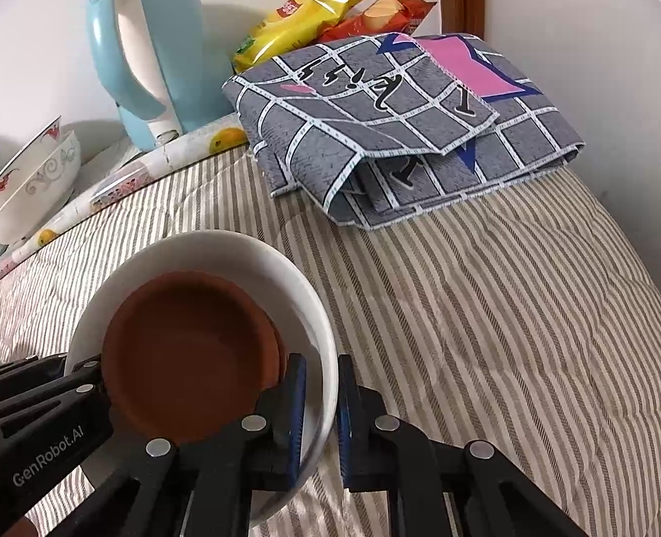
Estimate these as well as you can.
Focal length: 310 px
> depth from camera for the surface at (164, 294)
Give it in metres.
0.115 m
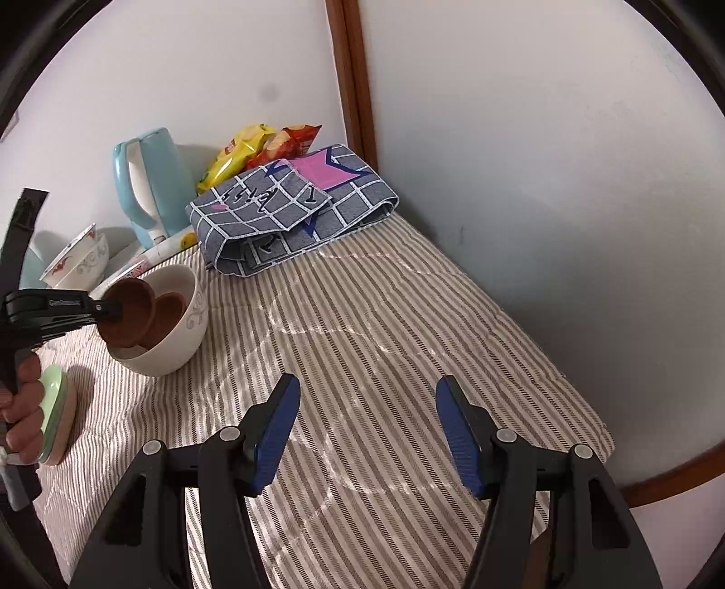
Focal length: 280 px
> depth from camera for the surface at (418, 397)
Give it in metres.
0.199 m
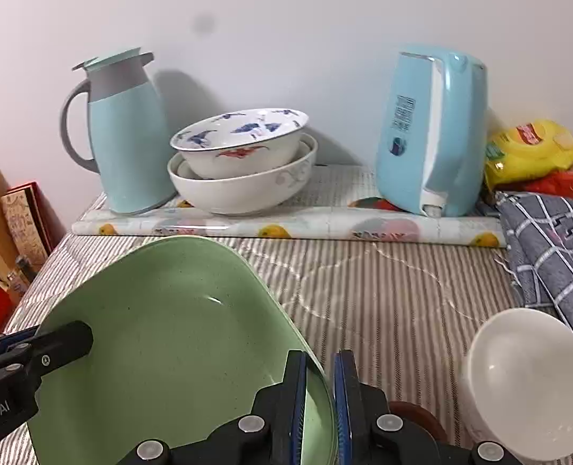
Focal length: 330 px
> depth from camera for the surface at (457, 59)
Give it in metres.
0.245 m
